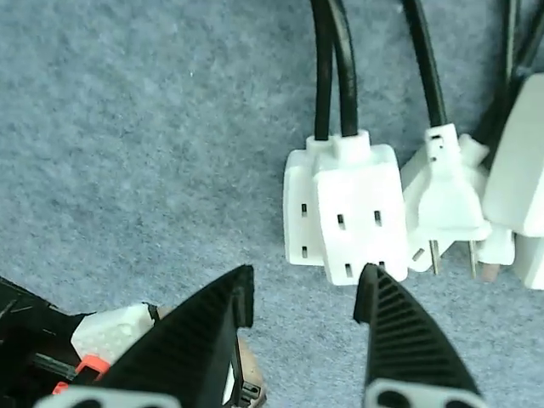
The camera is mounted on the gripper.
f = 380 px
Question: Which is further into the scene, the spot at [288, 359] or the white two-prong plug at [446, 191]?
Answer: The spot at [288, 359], I'd say.

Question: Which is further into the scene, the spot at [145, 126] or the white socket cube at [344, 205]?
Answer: The spot at [145, 126], I'd say.

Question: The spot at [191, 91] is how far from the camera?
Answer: Close to 15 centimetres.

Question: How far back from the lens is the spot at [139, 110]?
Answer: About 16 centimetres from the camera.

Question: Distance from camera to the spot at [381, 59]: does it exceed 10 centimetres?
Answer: Yes.

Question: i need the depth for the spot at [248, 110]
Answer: Approximately 16 centimetres.

